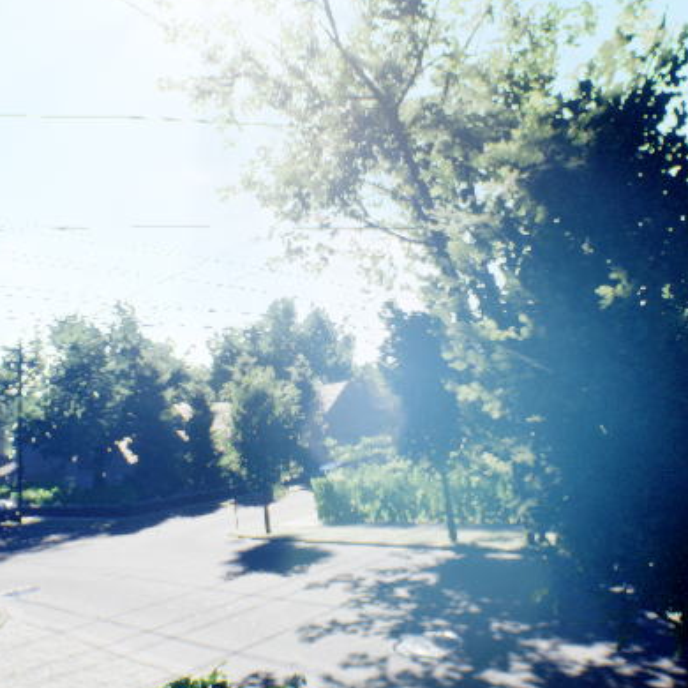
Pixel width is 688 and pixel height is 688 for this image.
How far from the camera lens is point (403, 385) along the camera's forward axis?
16.5 m

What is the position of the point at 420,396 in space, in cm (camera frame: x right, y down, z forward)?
(214, 145, 1609)

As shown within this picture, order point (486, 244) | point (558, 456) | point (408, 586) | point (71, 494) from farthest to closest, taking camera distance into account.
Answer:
1. point (71, 494)
2. point (408, 586)
3. point (486, 244)
4. point (558, 456)

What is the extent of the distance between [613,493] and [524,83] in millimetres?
15844

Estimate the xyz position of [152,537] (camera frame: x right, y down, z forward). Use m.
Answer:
(-8.40, 8.42, 24.65)

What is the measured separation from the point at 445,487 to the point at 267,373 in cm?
870

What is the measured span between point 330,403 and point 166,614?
67624mm

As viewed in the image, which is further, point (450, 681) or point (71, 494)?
point (71, 494)

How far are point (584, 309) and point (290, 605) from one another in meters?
10.0

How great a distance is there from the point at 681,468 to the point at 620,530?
28.7 inches

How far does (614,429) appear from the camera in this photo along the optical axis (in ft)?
15.9

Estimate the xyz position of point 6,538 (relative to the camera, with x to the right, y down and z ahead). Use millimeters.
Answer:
(-18250, 10483, 30106)

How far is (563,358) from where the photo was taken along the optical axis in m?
4.64

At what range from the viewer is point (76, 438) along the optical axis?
37.0 metres

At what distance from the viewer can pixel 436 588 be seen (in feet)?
40.6

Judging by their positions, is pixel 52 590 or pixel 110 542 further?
pixel 110 542

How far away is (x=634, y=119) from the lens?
4510mm

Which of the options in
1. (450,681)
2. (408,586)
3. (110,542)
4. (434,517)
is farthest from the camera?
(110,542)

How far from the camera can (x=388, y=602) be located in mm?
11688

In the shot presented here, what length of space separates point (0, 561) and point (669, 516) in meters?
25.3

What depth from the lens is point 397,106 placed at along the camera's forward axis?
69.2 feet

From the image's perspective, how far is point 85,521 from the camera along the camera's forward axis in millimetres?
33936
